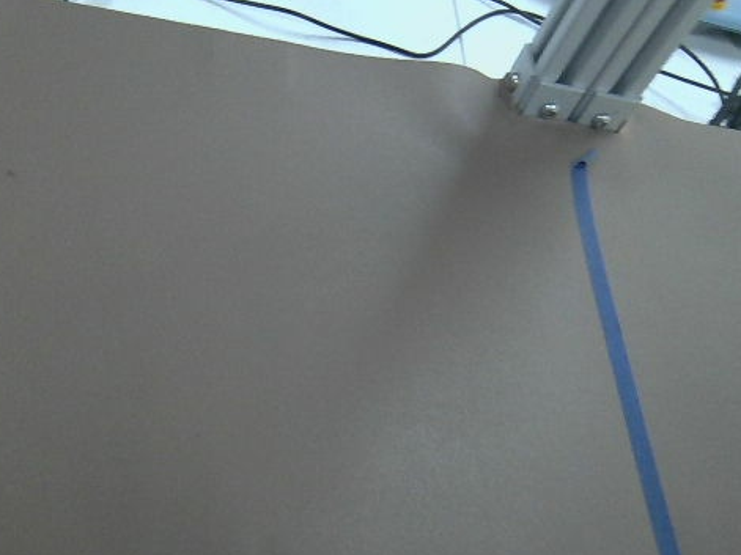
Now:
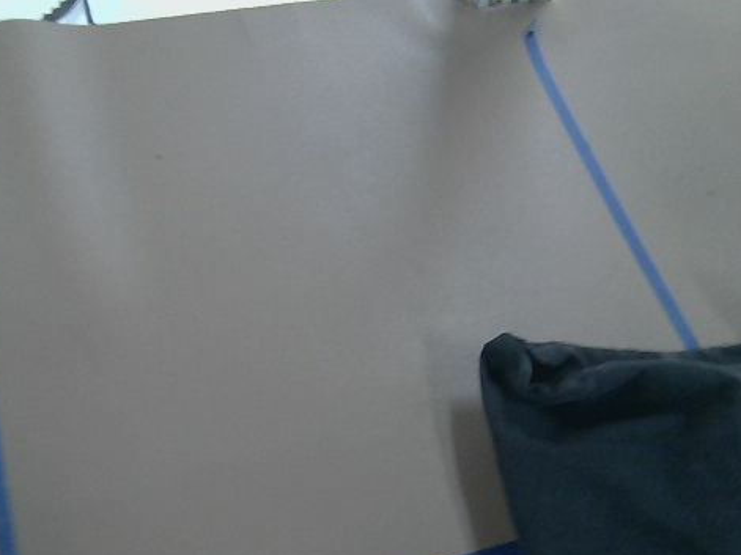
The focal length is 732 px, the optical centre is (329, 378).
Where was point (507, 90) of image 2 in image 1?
[531, 228]
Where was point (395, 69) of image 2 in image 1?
[388, 157]
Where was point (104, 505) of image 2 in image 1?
out of view
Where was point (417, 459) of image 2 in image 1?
out of view
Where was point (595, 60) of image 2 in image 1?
[661, 227]
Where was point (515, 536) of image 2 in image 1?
out of view
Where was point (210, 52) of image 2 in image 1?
[146, 61]
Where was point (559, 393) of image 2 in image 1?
out of view
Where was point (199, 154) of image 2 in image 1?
[62, 178]
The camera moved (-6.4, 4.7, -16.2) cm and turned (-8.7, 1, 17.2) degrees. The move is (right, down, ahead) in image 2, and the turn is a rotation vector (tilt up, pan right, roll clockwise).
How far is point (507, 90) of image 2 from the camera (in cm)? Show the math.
In image 1: (531, 228)
Lens distortion: small
Corrected for the turn = (531, 228) rotated by (8.7, -1, -17.2) degrees = (454, 55)
Shift in x = 454 - 507 = -53 px
Pixels from centre = 454 - 329 = 125 px
Depth = (focal length * move right - pixels from centre * move ahead) / shift = (732 * (-6.4) - 125 * (-16.2)) / (-53) = (-4684.8 - (-2025)) / (-53) = -2659.8 / (-53) = 50.2 cm
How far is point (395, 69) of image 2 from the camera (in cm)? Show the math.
In image 1: (388, 157)
Lens distortion: small
Corrected for the turn = (388, 157) rotated by (8.7, -1, -17.2) degrees = (289, 24)
Shift in x = 289 - 395 = -106 px
Pixels from centre = 289 - 329 = -40 px
Depth = (focal length * move right - pixels from centre * move ahead) / shift = (732 * (-6.4) - (-40) * (-16.2)) / (-106) = (-4684.8 - 648) / (-106) = -5332.8 / (-106) = 50.3 cm
